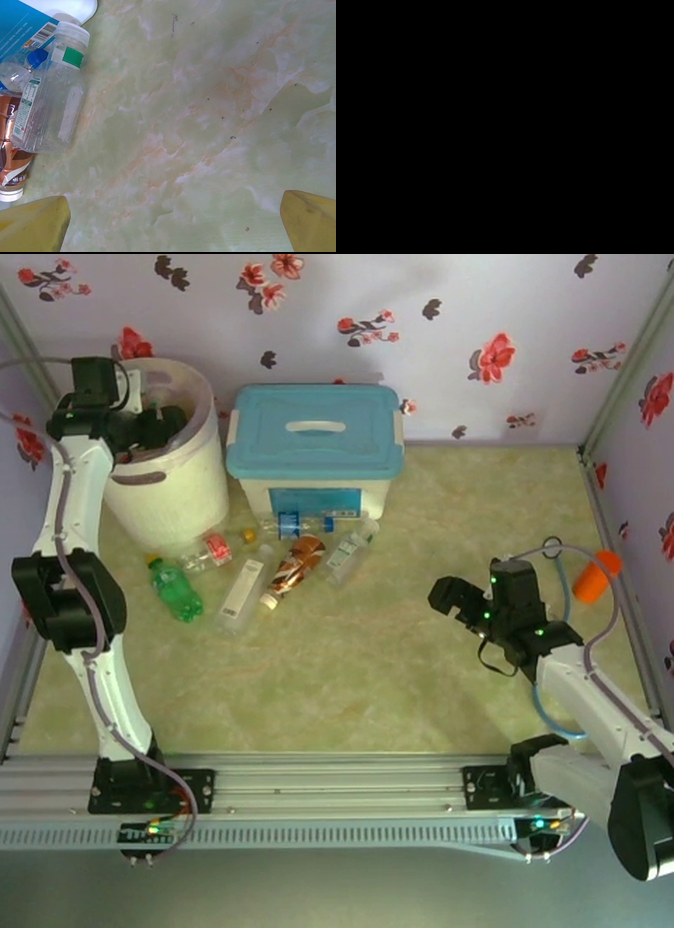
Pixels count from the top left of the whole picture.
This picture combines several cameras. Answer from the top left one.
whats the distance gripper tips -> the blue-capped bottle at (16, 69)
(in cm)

The gap is 34.5 centimeters.

